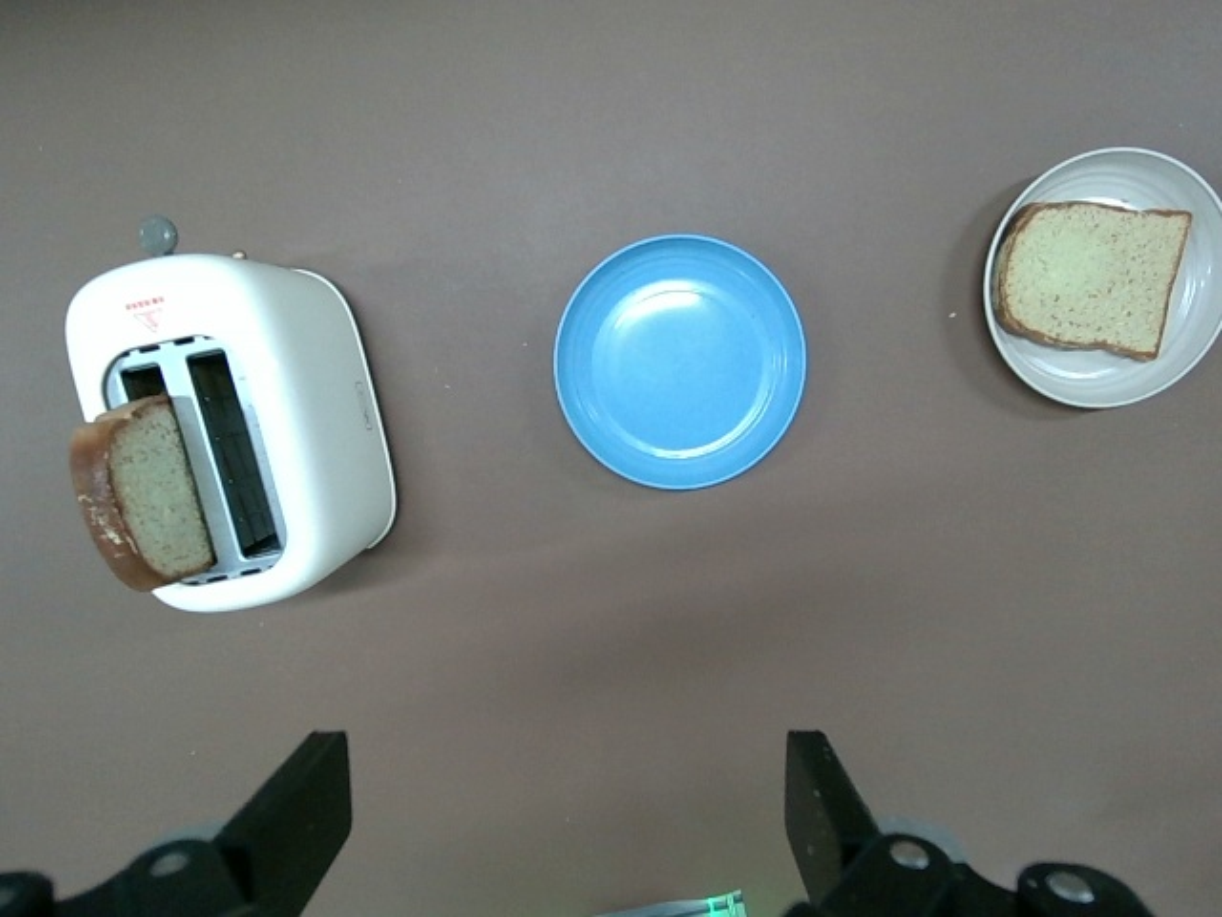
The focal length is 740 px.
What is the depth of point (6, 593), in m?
0.635
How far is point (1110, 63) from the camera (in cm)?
57.2
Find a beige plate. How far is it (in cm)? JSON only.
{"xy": [1072, 379], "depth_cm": 59.9}
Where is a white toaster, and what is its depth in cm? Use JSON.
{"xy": [317, 421], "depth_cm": 47.9}
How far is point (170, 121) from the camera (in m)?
0.576
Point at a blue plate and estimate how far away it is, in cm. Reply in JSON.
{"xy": [678, 362], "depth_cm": 60.1}
